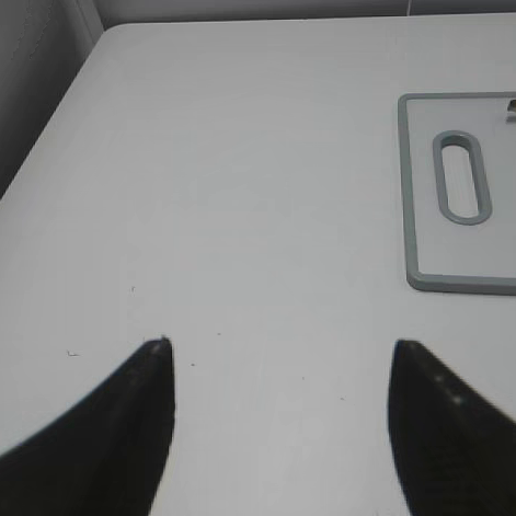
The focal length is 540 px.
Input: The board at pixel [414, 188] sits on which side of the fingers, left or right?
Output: Right.
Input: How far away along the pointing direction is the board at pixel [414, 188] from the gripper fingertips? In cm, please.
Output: About 34.0 centimetres.
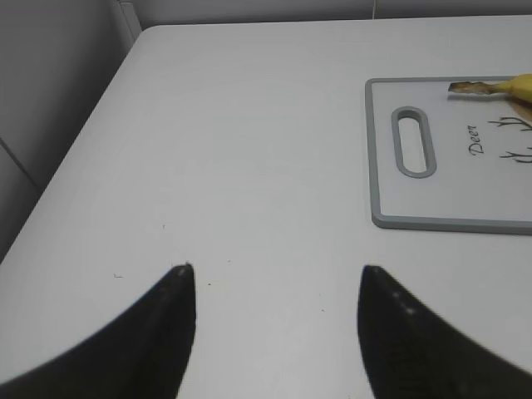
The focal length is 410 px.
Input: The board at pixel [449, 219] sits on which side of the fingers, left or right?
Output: Right.
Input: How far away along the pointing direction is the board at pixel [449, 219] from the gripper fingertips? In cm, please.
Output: About 25.0 centimetres.
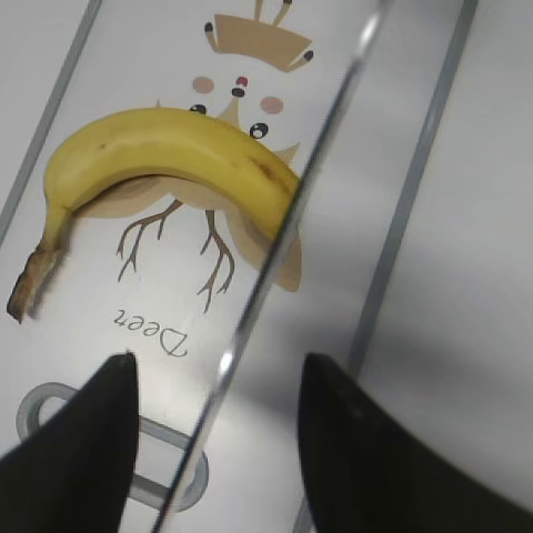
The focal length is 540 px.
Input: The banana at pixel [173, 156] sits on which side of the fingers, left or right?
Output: Left.
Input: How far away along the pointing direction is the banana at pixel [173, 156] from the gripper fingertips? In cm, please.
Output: About 18.7 centimetres.
